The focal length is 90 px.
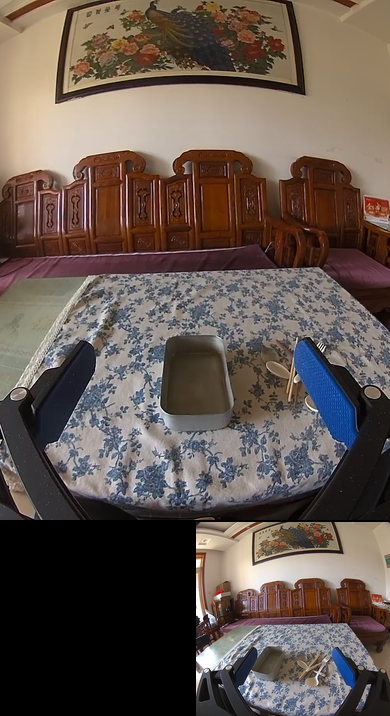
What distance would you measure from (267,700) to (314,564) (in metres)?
1.784

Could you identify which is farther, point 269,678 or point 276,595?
point 276,595

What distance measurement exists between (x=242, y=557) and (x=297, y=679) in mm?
2479

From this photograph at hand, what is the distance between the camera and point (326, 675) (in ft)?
1.122

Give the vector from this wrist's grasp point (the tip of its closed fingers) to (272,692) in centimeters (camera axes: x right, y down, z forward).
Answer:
(-9.2, 26.1, 15.7)

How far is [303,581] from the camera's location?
4.901 ft

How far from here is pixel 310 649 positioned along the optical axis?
546 millimetres

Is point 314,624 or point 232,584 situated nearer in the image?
point 314,624

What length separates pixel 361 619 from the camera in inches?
42.63

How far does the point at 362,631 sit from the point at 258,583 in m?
1.966

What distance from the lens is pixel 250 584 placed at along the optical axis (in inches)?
69.48

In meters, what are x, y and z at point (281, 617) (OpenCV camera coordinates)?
(-0.196, -0.023, 1.617)

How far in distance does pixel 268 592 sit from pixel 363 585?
1805 millimetres

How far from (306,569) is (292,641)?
1.334 metres

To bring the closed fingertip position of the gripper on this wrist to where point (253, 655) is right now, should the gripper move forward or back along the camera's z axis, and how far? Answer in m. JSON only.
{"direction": "back", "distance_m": 0.030}

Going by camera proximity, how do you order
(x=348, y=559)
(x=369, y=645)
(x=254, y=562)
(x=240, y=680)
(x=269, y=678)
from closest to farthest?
(x=240, y=680), (x=269, y=678), (x=369, y=645), (x=348, y=559), (x=254, y=562)

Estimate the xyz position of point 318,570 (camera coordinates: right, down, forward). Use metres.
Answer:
(0.434, -0.850, 1.411)

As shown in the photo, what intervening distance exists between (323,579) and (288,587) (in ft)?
2.128

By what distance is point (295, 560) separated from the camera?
4.706 feet

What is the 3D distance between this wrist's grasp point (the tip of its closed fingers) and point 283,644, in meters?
0.535

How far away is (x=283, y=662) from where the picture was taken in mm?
465

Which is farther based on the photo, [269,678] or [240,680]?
[269,678]

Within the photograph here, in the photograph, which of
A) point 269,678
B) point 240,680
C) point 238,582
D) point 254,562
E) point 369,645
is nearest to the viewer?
point 240,680

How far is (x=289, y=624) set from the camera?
1298 millimetres

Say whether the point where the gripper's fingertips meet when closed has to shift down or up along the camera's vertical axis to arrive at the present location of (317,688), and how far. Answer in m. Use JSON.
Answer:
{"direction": "down", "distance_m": 0.240}

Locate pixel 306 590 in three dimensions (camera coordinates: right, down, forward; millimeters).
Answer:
(227, -494, 1515)

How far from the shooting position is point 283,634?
78.5 centimetres
